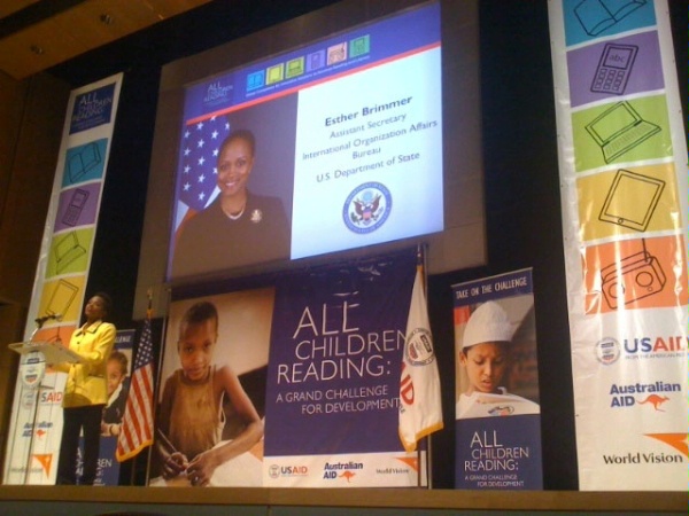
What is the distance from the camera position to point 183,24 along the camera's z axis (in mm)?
5625

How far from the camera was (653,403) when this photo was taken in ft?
10.4

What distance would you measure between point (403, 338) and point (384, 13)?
195 cm

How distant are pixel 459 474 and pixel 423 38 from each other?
7.76ft

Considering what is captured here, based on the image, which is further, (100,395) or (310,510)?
(100,395)

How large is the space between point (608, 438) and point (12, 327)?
4.11 metres

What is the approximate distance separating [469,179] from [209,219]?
5.52 feet

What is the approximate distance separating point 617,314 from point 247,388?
2.03m

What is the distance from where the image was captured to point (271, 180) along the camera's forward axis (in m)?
4.63

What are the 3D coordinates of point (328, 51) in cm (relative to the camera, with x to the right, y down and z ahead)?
(-9, -126, 477)

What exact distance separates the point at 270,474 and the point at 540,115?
234 centimetres

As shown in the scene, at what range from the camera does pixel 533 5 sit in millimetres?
4277

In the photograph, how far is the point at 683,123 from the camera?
139 inches

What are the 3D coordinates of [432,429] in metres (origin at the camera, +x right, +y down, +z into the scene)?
(0.42, 0.82, 3.72)

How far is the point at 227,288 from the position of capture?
462 cm

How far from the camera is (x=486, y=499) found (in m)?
2.29

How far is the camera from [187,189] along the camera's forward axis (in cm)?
498

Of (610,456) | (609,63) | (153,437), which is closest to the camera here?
(610,456)

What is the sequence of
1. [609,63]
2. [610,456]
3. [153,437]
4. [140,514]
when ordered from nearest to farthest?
[140,514]
[610,456]
[609,63]
[153,437]

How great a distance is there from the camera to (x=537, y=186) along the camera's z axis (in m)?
3.98

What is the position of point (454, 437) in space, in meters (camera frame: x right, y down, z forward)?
(0.53, 0.88, 3.81)

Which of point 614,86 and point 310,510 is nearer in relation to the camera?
point 310,510

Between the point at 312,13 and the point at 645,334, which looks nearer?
the point at 645,334
